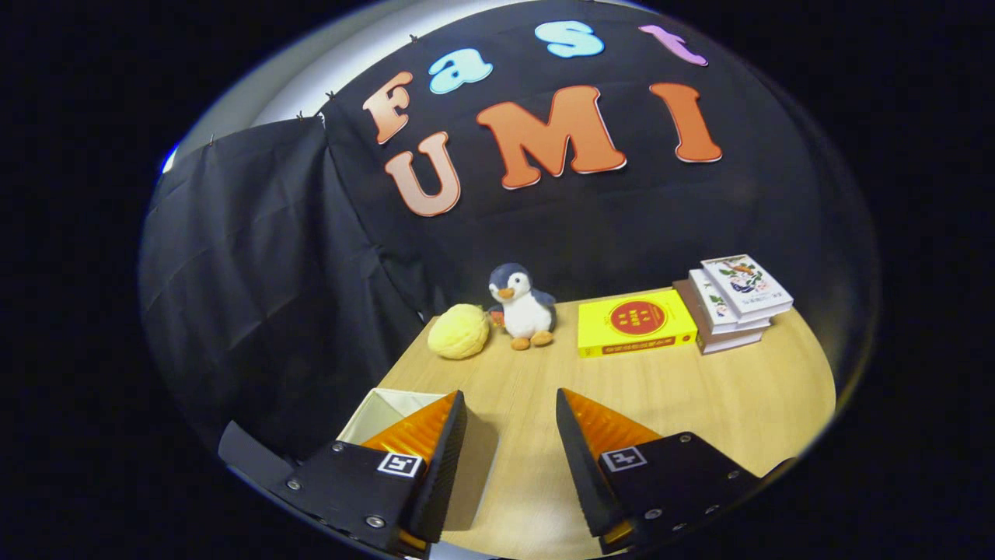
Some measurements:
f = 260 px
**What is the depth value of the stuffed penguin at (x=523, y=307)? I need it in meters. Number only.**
0.597

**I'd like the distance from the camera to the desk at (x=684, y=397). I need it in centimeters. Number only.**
33.4

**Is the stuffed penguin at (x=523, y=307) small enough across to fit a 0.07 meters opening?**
No

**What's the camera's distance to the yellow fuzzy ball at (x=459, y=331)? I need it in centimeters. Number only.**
61.2

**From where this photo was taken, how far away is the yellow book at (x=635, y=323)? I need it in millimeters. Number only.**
514

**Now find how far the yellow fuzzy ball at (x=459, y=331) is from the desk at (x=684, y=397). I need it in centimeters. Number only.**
52.5

